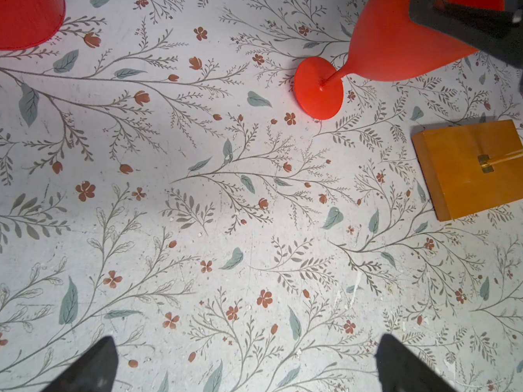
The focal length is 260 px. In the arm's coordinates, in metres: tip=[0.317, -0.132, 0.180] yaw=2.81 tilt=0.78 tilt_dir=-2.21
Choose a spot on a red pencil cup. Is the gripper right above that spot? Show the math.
Red pencil cup: at (0, 6)
Where the gripper would land: (193, 308)
Gap right in the image ~ -0.169 m
Gap up in the image ~ 0.223 m
Image right, in the arm's axes = (cos(yaw), sin(yaw)) = (cos(2.81), sin(2.81)) = (-0.946, 0.326)
Image up, in the arm's axes = (-sin(yaw), cos(yaw)) = (-0.326, -0.946)
Move = gap right * image right + gap up * image up = -0.169 * (-0.946, 0.326) + 0.223 * (-0.326, -0.946) = (0.087, -0.266) m
New position = tip + move = (0.317, -0.132) + (0.087, -0.266) = (0.404, -0.398) m
Distance to move = sqrt(0.087**2 + (-0.266)**2) = 0.280 m
Lined up (within 0.02 m)? 0.280 >= 0.02, so no
